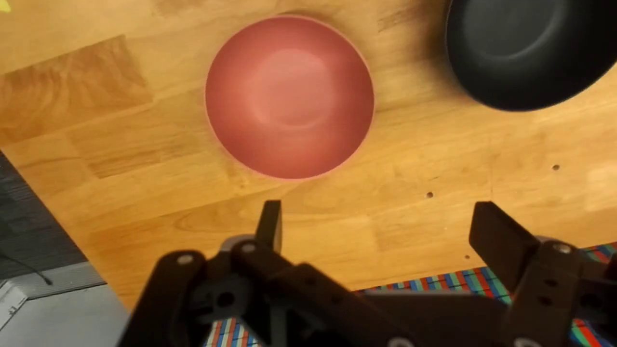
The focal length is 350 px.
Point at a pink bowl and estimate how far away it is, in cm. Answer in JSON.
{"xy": [290, 96], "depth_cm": 41.6}
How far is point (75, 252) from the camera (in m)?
1.647
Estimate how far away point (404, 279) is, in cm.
56.2
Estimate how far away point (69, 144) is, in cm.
45.4
